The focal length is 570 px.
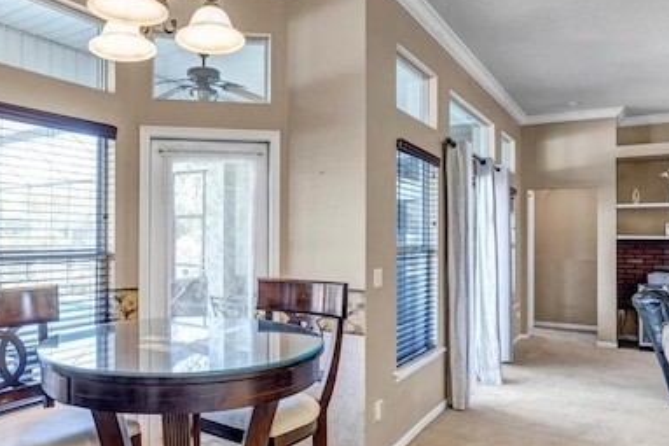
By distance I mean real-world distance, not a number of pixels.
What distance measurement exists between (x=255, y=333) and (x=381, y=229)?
1490 millimetres

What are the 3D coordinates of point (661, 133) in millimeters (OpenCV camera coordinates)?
(4090, -1119, 7727)

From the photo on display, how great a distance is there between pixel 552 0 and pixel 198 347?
343cm

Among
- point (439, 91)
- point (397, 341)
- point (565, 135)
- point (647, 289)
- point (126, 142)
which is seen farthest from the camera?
point (565, 135)

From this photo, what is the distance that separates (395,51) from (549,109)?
4290 millimetres

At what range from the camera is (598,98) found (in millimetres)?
6775

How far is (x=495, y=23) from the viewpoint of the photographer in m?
4.32

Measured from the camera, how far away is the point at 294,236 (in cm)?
334

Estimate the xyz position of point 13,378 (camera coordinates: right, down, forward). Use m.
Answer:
(-1.20, 0.58, 1.98)

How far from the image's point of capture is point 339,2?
3253 millimetres

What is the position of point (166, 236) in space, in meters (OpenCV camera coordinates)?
(-0.97, 0.08, 3.15)

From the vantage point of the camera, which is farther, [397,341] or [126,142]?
[397,341]

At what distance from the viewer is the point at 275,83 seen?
3377 millimetres

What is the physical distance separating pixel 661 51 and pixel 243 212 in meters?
3.95

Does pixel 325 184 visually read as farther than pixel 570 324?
No

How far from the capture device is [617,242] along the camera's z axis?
25.1ft

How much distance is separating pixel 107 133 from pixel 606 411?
4.16m

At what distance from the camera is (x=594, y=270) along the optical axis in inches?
324

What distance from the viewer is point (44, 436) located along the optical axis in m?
1.69

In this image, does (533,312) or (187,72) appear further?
(533,312)

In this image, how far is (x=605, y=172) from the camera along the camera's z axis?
24.4 ft

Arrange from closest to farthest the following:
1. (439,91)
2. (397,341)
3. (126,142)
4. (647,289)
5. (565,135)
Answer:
(126,142)
(397,341)
(439,91)
(647,289)
(565,135)

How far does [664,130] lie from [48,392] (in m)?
8.11
